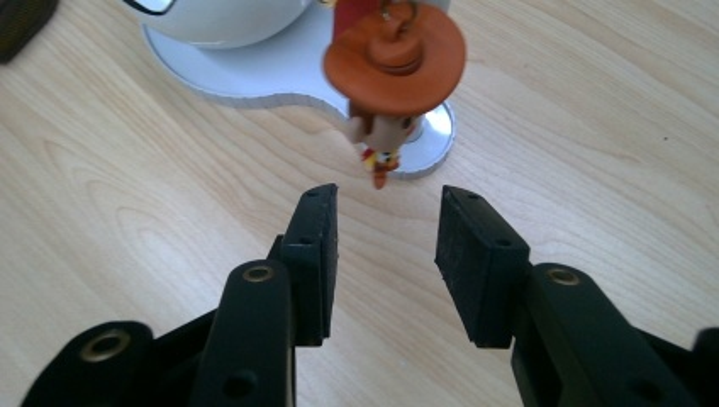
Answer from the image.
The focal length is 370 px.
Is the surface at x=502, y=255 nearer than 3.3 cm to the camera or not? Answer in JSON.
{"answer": false}
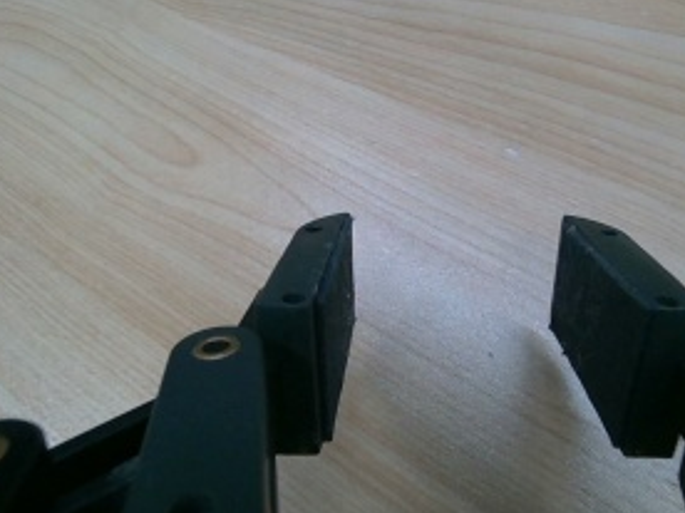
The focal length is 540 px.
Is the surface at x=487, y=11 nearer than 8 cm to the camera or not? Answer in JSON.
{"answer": false}
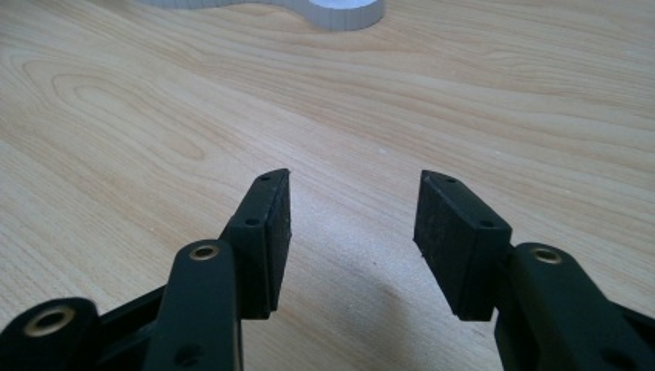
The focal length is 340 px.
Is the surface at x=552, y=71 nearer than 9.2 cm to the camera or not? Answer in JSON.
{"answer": false}
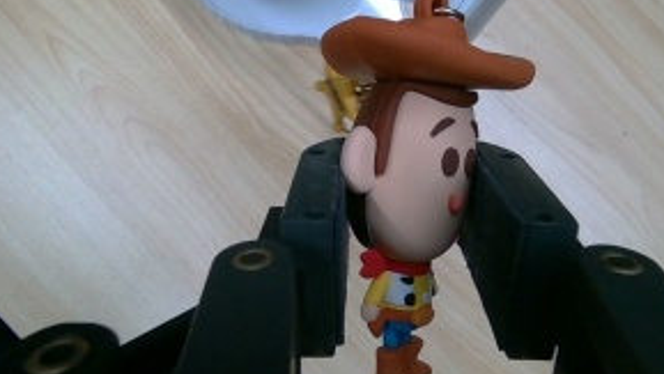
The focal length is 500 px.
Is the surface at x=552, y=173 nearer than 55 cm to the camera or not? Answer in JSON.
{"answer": true}
